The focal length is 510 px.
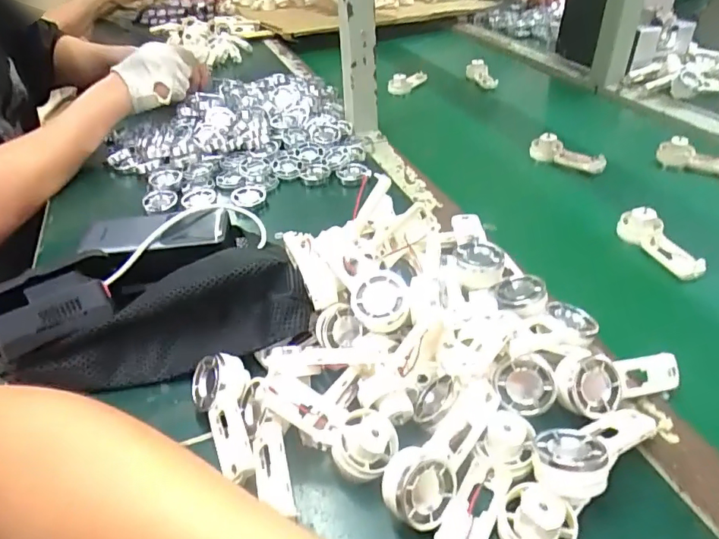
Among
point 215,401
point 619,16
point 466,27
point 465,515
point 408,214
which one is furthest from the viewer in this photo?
point 466,27

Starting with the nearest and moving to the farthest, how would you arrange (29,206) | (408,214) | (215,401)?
(215,401) < (408,214) < (29,206)

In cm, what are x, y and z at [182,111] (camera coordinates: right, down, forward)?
(-24.9, -22.2, 70.8)

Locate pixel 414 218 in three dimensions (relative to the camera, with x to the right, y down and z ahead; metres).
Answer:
(0.046, -0.043, 0.426)

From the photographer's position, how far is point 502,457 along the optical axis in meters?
0.313

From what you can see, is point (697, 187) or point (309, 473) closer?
point (309, 473)

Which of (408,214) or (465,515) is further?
(408,214)

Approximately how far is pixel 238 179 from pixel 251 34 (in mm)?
708

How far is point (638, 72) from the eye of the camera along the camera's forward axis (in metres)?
0.810

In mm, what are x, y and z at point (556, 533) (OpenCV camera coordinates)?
(105, 141, 277)

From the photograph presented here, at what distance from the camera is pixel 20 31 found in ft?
2.590

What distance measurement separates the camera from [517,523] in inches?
11.15

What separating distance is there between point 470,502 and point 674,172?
1.689 feet

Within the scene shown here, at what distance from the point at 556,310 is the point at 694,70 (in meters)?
0.639

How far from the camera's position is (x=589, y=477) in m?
0.277

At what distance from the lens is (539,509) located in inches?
10.79

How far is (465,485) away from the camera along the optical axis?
309mm

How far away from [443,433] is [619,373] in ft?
0.430

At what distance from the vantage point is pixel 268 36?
3.632 feet

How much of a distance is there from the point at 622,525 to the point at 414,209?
25.7cm

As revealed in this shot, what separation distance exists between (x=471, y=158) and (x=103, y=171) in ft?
1.665

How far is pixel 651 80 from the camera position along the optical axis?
792 mm

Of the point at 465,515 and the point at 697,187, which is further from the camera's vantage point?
the point at 697,187
